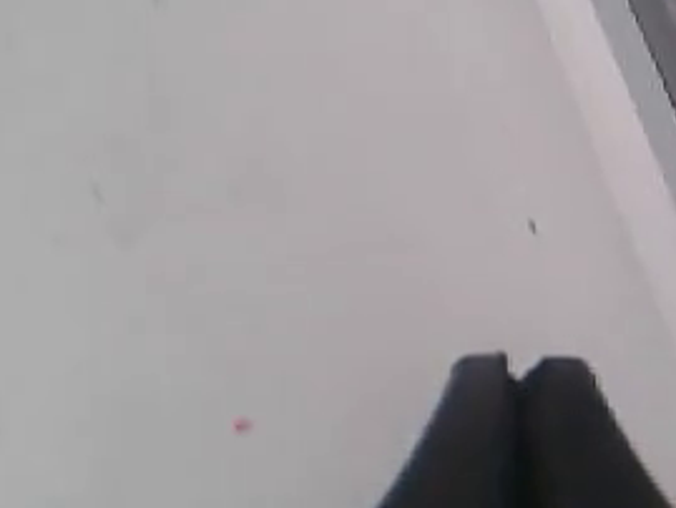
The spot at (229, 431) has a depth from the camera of 405 millimeters.
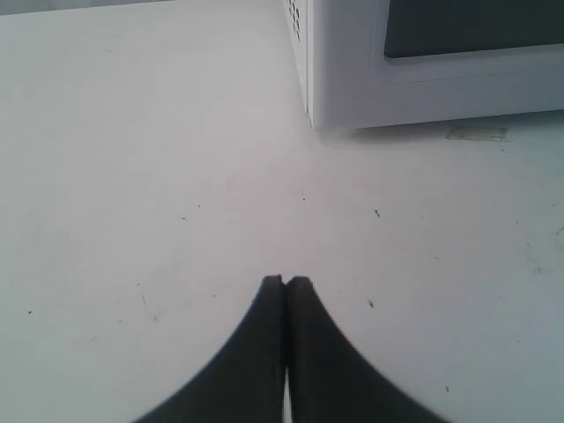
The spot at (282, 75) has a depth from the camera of 483 millimeters.
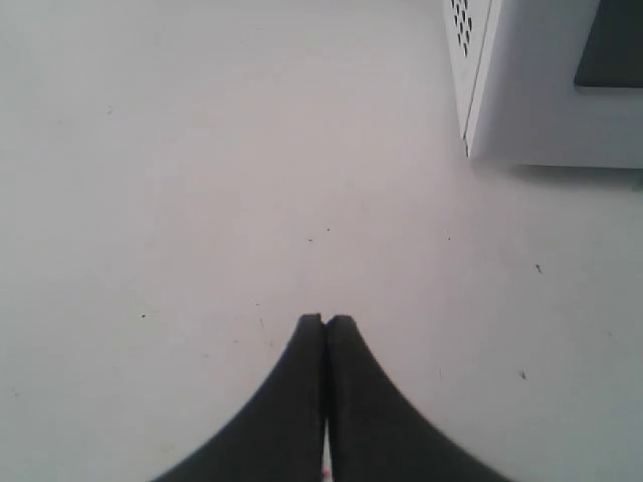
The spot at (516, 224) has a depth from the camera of 336 millimeters.
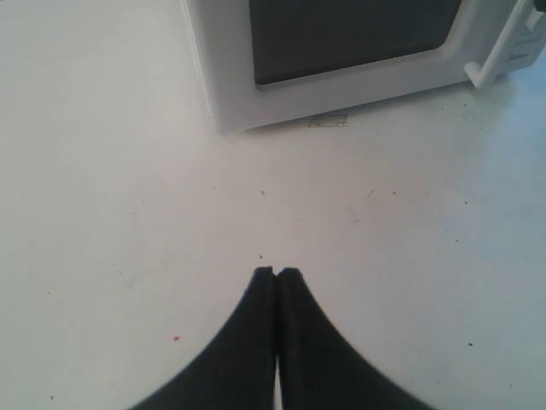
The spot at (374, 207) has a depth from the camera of 470 millimeters.
